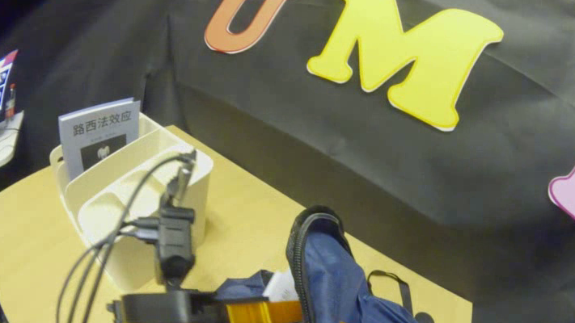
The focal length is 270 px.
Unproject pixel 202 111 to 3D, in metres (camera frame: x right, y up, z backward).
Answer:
(-0.306, 0.211, -0.885)

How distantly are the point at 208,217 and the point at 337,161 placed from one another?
1.119 ft

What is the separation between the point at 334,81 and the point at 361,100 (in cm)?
8.5

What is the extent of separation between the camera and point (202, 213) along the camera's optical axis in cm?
46.1

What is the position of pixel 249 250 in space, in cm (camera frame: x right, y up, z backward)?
(-8.5, -20.9, -51.2)

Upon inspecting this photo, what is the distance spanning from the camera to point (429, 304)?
443mm

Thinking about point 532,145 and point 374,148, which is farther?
point 374,148

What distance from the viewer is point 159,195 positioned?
1.273ft

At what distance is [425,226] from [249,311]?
0.454 meters

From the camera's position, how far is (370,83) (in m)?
0.534

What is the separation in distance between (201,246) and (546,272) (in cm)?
77.6

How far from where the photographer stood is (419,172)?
490 mm

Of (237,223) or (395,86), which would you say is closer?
(395,86)

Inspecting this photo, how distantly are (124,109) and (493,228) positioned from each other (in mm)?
885

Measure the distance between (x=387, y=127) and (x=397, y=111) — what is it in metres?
0.046

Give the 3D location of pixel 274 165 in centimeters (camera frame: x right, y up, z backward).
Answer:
(-3.6, -1.1, -72.5)

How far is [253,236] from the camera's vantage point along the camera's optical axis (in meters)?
0.552

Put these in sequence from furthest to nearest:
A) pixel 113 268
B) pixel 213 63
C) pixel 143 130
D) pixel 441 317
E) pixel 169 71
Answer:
1. pixel 169 71
2. pixel 213 63
3. pixel 143 130
4. pixel 441 317
5. pixel 113 268

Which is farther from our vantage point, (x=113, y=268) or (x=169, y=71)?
(x=169, y=71)

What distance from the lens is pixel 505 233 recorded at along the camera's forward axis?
375mm

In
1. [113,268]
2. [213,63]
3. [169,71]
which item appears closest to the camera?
[113,268]

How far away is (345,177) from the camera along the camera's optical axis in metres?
0.597

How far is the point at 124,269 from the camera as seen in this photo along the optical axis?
12.42 inches
